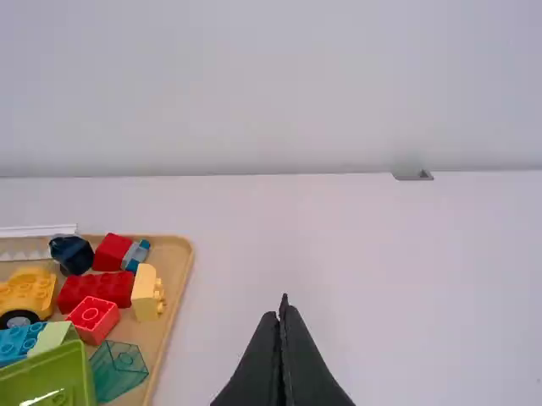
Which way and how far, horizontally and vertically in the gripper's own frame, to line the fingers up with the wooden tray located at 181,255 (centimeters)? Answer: left by 11.5cm, down by 15.2cm
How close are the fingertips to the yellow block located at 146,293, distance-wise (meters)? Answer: 0.242m
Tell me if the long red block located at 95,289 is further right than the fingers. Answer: no
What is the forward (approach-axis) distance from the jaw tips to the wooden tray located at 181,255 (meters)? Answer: 0.256m
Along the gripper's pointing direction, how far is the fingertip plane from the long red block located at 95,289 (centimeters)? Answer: 17.9cm
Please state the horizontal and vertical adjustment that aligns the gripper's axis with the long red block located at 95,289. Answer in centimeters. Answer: left by 17.7cm, down by 13.9cm
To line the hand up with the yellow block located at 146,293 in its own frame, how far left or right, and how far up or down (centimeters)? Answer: left by 12.1cm, down by 13.1cm
